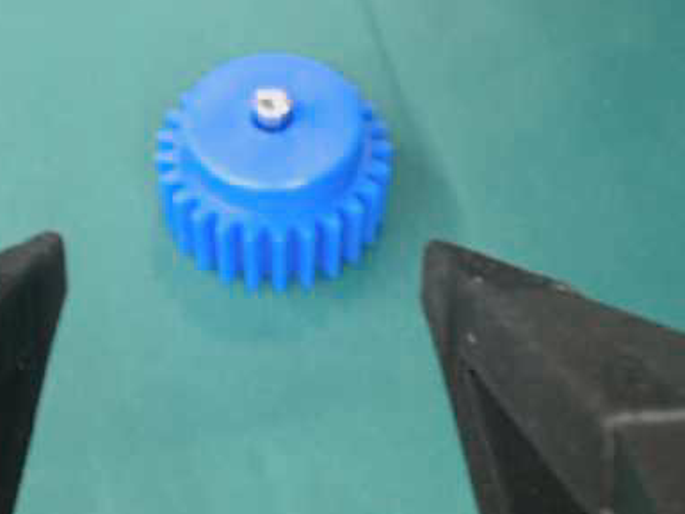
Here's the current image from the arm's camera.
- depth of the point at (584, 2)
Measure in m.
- About 0.477 m.
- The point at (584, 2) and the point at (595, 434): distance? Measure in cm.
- About 40.0 cm.
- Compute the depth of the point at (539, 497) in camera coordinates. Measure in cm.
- About 12.6 cm.
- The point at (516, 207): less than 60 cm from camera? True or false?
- True.
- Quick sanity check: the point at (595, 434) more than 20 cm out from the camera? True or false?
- False.
